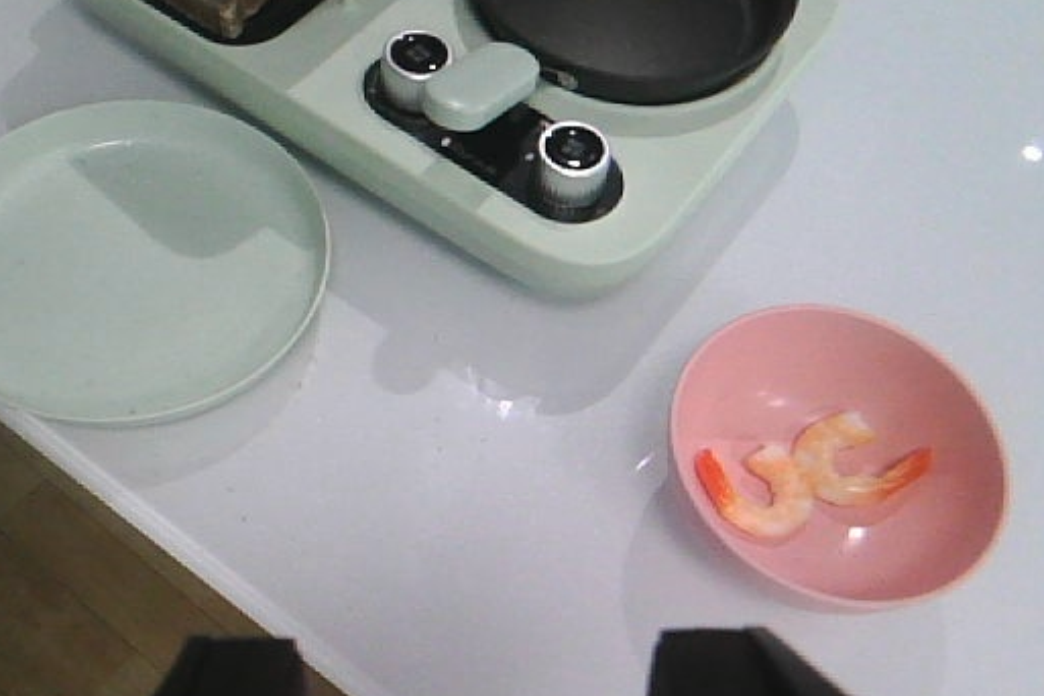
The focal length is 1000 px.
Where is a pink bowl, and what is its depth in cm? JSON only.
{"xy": [778, 369], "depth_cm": 43.9}
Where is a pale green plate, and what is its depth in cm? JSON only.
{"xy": [123, 261], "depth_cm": 47.5}
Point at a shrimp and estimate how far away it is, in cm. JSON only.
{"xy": [778, 519], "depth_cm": 42.7}
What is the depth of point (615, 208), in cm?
43.9
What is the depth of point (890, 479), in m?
0.428
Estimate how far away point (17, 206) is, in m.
0.487
